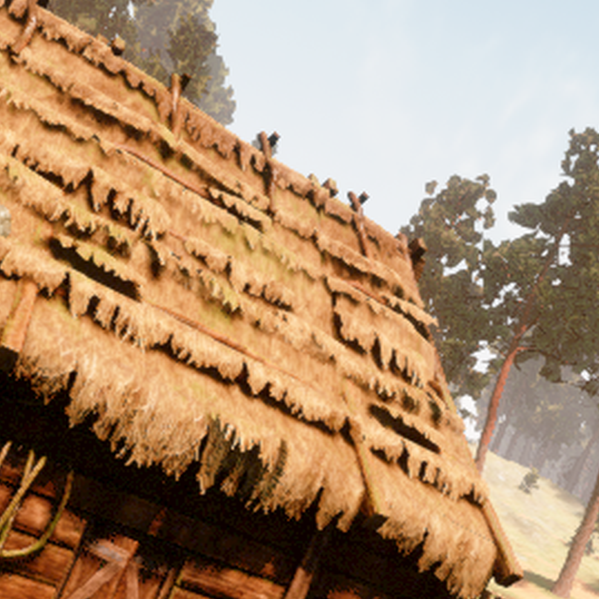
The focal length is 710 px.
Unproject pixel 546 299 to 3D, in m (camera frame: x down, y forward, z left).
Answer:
(0.30, 57.19, -18.36)

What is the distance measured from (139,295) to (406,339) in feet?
15.2

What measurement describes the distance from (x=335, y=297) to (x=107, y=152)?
12.3 ft

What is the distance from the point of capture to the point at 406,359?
1039 cm

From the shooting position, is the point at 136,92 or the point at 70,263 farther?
the point at 136,92

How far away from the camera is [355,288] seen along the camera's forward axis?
10817mm

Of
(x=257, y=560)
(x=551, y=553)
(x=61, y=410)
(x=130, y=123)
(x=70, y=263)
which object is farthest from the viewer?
(x=551, y=553)

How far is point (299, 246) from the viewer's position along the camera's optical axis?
10.6 metres

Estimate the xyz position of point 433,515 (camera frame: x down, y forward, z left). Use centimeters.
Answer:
(246, 809, -146)

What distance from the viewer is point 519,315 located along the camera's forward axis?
59642 millimetres

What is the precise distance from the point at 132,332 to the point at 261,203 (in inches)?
165

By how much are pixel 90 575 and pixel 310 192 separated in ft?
24.1

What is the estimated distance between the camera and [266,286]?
30.1 ft

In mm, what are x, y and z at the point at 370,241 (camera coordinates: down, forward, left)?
(-921, 12358, -1120)

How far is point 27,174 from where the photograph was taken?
718 cm

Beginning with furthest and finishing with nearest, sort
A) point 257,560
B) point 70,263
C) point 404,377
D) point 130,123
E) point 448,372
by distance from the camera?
1. point 448,372
2. point 404,377
3. point 130,123
4. point 257,560
5. point 70,263

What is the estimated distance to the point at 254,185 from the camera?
10921 mm

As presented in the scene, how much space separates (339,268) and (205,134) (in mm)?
2817

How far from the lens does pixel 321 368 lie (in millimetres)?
8729

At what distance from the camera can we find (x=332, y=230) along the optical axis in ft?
38.5

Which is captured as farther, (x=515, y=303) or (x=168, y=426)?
(x=515, y=303)

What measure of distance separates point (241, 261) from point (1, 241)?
350 cm

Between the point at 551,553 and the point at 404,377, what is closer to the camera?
the point at 404,377
